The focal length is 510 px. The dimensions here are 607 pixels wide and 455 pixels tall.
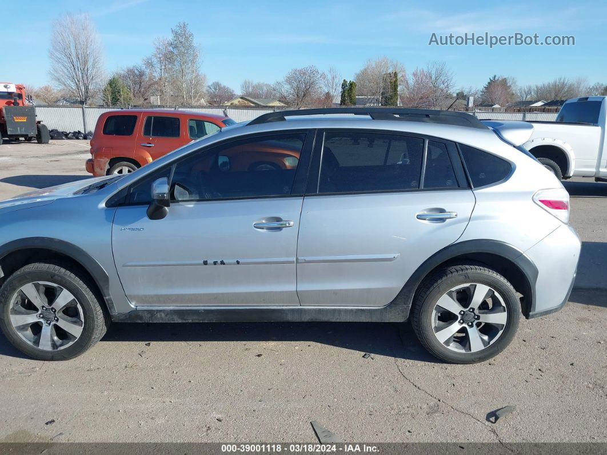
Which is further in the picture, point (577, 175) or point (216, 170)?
point (577, 175)

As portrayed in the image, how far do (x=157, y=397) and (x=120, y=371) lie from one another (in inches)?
19.6

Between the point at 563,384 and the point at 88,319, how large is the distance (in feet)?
11.4

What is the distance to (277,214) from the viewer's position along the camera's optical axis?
363 cm

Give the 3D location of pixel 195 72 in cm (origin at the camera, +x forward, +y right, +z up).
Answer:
(5547, -1182, 1690)

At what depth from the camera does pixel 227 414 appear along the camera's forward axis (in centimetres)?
324

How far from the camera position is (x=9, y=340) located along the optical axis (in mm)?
3889

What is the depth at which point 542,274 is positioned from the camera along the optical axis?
3699 millimetres

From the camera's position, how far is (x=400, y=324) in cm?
458

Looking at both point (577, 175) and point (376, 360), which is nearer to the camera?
point (376, 360)

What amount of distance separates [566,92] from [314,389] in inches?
2589

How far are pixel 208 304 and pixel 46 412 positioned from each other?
125 centimetres

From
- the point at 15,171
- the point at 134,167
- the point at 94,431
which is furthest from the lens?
the point at 15,171

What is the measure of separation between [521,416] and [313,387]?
136cm

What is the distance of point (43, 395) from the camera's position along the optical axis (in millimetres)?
3473

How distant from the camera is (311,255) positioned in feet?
11.9

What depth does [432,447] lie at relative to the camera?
2.93m

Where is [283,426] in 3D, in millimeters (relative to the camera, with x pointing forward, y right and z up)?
(3123, -125, -1222)

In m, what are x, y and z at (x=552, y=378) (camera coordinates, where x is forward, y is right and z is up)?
(3.66, 1.80, -1.09)

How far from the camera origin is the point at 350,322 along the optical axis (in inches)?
180

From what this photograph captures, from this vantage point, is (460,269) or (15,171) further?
(15,171)

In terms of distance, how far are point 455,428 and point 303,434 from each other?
934 millimetres

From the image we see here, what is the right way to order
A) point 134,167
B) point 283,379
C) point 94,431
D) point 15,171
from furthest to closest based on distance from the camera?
point 15,171, point 134,167, point 283,379, point 94,431
